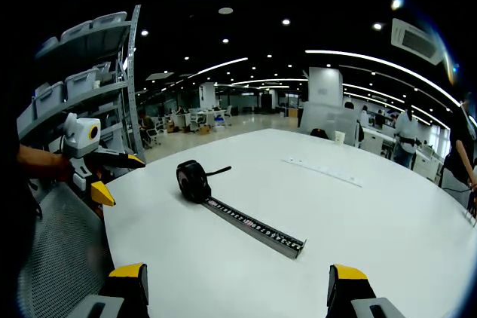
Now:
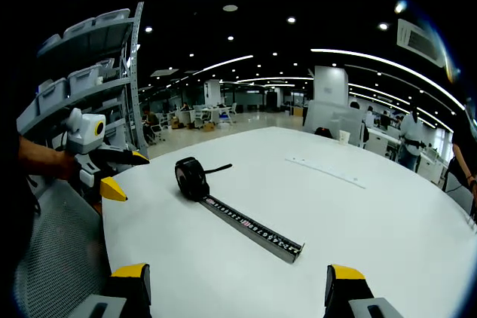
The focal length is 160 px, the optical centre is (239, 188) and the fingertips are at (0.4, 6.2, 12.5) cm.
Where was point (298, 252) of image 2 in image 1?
[300, 248]
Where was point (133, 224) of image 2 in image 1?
[133, 227]
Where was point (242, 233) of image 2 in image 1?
[245, 232]
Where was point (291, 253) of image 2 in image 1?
[294, 249]
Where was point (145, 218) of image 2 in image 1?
[144, 220]
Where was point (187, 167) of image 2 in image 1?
[189, 170]
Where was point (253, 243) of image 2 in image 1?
[256, 242]
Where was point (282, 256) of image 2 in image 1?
[285, 253]
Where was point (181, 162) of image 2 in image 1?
[183, 165]
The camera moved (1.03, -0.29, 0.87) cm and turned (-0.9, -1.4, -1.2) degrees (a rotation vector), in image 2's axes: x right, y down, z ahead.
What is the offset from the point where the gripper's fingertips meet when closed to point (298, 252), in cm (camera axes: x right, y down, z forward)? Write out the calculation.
In image 1: (300, 248)
Lens distortion: too large to triangulate
Depth ≈ 20.3 cm
Right of the camera ≈ 8.4 cm
Down from the camera ≈ 9.1 cm
From the fingertips = (right, down, depth) - fingertips = (8.4, 9.1, 20.3) - (0.4, 6.2, 12.5) = (8.0, 2.9, 7.8) cm
Would the fingertips close on that exact spot? no
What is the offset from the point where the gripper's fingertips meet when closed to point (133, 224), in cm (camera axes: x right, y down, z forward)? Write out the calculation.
In image 1: (133, 227)
Lens distortion: too large to triangulate
Depth ≈ 27.3 cm
Right of the camera ≈ -21.8 cm
Down from the camera ≈ 7.5 cm
From the fingertips = (right, down, depth) - fingertips = (-21.8, 7.5, 27.3) - (0.4, 6.2, 12.5) = (-22.2, 1.3, 14.8) cm
Would the fingertips close on that exact spot? no
